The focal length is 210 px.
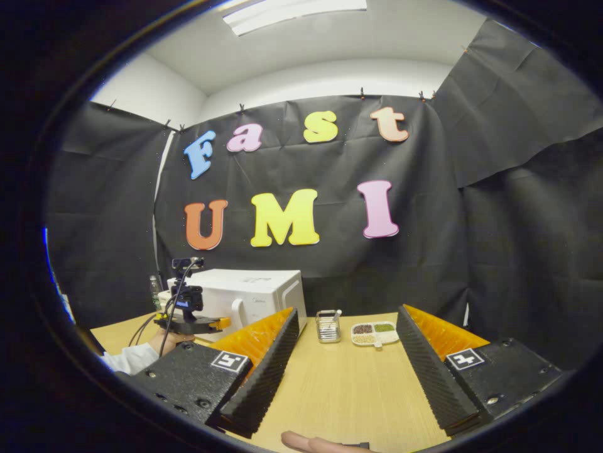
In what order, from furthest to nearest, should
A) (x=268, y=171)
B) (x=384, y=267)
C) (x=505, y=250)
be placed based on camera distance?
(x=268, y=171), (x=384, y=267), (x=505, y=250)

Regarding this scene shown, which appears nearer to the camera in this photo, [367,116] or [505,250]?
[505,250]

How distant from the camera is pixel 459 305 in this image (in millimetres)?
685

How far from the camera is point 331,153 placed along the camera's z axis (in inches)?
37.07

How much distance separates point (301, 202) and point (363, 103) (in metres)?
0.766

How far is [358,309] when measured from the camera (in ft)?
2.723

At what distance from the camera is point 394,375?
0.316 meters

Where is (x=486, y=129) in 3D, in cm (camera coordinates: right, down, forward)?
(70.3, -46.0, 45.1)

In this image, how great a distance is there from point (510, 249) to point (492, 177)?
32.6cm

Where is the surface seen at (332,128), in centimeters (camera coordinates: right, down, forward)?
(14.4, -59.7, 95.3)

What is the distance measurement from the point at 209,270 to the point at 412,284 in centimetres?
90.9

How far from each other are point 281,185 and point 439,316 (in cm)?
108.2

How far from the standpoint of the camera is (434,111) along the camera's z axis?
0.794 m

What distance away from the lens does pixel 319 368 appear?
41.1cm

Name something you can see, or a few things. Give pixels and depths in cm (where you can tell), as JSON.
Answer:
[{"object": "microwave", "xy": [249, 294], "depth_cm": 50.1}, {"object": "grain dish", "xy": [374, 334], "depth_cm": 54.4}, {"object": "small glass jar", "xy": [328, 326]}]

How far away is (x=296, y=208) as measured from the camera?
0.960 metres

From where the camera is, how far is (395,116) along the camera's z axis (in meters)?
0.866

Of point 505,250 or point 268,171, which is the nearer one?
point 505,250
